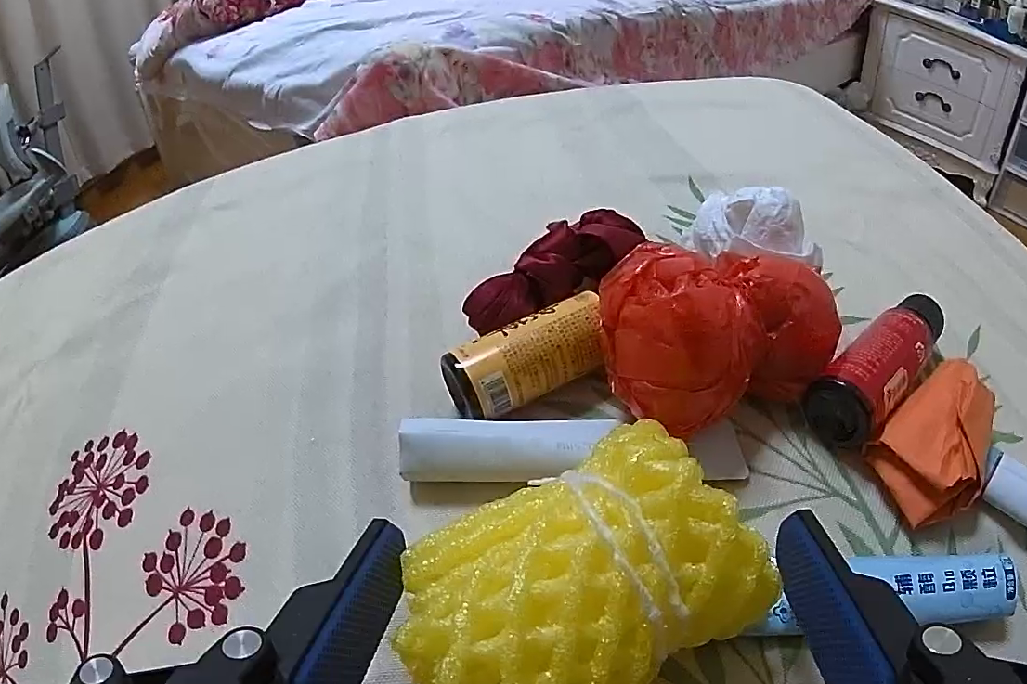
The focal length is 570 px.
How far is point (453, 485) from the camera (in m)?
0.152
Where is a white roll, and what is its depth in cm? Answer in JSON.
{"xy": [1023, 494], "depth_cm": 12.8}
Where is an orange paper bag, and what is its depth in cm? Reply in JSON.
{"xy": [930, 457], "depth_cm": 13.3}
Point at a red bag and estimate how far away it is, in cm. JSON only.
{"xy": [682, 335], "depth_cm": 13.2}
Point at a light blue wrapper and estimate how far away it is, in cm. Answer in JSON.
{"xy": [951, 590], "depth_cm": 11.3}
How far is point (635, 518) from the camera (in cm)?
9.5
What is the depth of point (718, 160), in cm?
27.8
